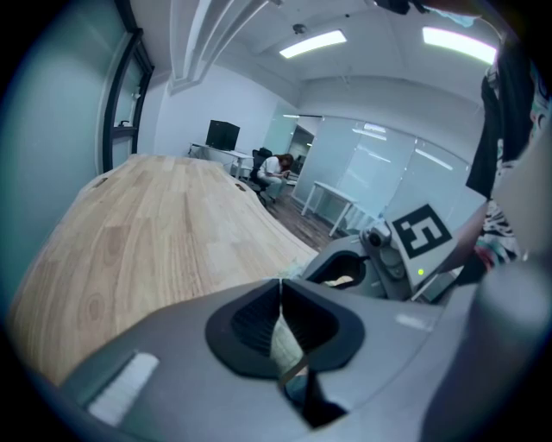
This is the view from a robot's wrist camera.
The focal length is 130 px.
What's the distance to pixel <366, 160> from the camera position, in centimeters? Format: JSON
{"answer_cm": 225.2}
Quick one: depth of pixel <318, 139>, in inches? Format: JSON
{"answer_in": 119.7}
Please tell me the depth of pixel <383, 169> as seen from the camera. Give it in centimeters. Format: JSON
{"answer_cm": 204.0}
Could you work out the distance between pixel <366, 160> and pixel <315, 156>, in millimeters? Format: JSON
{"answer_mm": 1320}
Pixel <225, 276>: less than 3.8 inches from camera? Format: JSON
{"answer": false}
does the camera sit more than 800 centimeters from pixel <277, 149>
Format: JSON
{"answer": false}
